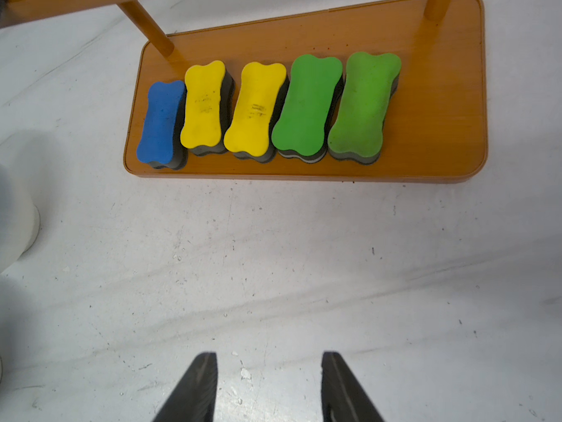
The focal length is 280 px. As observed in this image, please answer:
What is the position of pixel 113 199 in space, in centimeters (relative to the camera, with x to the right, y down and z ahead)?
(-16.7, -1.1, 27.0)

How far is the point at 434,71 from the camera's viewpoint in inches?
8.41

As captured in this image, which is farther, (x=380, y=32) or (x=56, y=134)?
(x=56, y=134)

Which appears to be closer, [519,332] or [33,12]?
[33,12]

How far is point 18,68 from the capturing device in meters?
0.343

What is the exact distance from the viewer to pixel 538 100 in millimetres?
201

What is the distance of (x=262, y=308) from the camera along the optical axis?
0.715 ft

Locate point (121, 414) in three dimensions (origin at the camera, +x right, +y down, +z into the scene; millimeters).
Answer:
(-133, 158, 229)

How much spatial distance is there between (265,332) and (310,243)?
7.2 cm

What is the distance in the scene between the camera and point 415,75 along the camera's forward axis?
216 mm

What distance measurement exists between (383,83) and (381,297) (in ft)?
0.453

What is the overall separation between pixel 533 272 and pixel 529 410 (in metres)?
0.075

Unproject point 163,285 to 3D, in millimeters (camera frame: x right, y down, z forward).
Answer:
(-104, 60, 241)

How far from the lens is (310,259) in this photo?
21.7 cm

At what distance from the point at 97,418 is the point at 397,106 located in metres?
0.342

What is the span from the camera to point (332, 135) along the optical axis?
199 millimetres

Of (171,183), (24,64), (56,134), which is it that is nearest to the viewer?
(171,183)

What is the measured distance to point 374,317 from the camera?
0.200 m

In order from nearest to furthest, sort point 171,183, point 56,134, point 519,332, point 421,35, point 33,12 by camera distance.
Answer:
1. point 33,12
2. point 519,332
3. point 421,35
4. point 171,183
5. point 56,134

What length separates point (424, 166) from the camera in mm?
204

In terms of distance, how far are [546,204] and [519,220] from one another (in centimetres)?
1.8

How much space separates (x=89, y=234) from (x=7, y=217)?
0.212 feet
